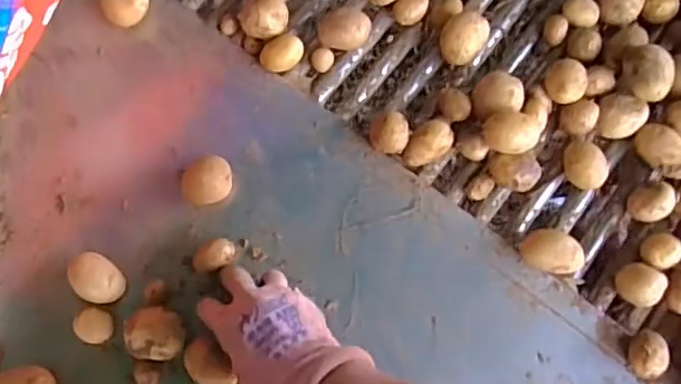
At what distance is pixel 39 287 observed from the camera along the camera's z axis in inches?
21.39

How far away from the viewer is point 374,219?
1.855 ft

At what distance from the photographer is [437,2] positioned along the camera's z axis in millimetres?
609

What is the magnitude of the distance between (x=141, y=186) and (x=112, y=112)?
3.03 inches

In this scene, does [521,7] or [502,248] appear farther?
[521,7]

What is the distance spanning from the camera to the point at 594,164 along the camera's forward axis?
56.7 cm

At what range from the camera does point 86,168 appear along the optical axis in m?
0.568

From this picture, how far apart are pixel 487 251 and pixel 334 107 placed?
189 mm

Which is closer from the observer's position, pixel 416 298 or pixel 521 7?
pixel 416 298

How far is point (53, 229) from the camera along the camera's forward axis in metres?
0.552

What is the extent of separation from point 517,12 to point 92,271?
461 mm

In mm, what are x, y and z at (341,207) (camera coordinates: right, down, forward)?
(0, 13, 566)

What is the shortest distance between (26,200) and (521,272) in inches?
17.29

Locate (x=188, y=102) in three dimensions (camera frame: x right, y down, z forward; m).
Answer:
(-0.141, -0.083, 0.584)

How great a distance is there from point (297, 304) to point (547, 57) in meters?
0.352

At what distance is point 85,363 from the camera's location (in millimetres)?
535

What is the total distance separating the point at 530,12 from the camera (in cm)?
62.7

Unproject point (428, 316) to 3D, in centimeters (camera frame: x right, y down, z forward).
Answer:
(7.5, 10.6, 55.1)

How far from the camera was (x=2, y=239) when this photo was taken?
0.543 meters

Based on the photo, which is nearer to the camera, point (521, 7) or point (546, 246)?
point (546, 246)

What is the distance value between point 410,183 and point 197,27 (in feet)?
0.828
